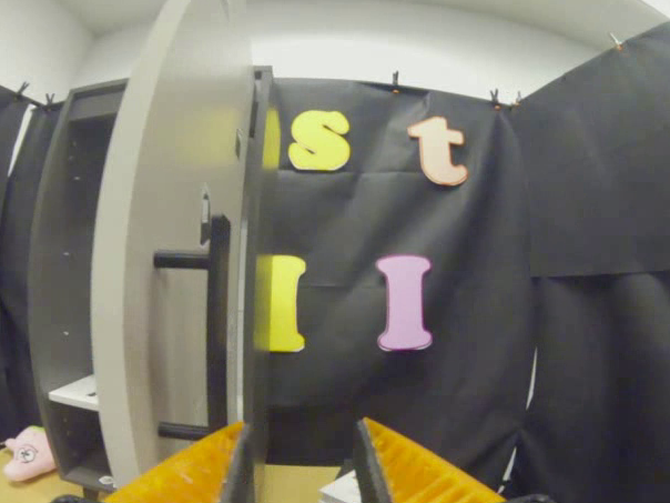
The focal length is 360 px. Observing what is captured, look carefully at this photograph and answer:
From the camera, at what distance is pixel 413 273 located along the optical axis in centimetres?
95.7

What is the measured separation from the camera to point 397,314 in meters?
0.936

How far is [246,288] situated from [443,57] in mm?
1243

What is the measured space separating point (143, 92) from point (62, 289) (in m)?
0.476

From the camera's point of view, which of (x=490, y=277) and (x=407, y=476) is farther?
(x=490, y=277)

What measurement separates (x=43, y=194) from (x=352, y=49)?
1.172 m

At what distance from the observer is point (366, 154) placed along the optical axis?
107.3 cm

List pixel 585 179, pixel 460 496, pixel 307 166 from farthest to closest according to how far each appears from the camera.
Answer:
1. pixel 307 166
2. pixel 585 179
3. pixel 460 496

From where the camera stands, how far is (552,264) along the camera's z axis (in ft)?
2.794

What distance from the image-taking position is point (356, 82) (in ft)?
3.662

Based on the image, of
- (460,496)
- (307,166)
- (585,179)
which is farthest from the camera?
(307,166)

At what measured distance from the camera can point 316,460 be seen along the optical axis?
0.870m

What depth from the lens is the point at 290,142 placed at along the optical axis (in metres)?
1.064

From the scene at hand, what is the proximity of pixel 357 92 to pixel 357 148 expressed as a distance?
0.253 metres

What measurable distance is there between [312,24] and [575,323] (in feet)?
4.786

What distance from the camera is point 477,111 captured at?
1.072 m

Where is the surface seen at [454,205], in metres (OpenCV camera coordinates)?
(0.349, -0.156, 0.994)

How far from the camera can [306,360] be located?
935 mm

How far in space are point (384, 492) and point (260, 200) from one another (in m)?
0.435

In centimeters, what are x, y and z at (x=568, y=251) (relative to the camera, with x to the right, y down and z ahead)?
(62.4, -1.9, 80.3)

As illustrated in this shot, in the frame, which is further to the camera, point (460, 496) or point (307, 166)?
point (307, 166)

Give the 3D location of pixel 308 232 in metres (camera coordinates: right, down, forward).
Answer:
(-0.074, -0.063, 1.024)
